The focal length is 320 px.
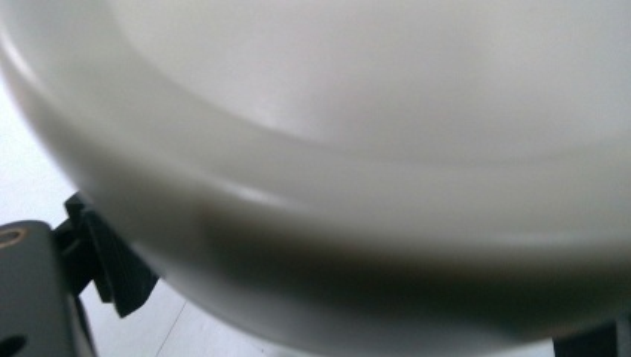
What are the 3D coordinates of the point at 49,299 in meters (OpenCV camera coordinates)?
(-0.045, 0.021, 0.054)

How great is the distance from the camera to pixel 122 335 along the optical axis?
0.17m

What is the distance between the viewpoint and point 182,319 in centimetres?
18.0

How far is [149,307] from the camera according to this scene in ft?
0.60

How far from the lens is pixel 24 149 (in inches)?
9.92

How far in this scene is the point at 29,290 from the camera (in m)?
0.06

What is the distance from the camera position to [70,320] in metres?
0.05

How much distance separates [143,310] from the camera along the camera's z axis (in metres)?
0.18

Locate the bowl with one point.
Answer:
(357, 149)

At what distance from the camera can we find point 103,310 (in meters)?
0.18
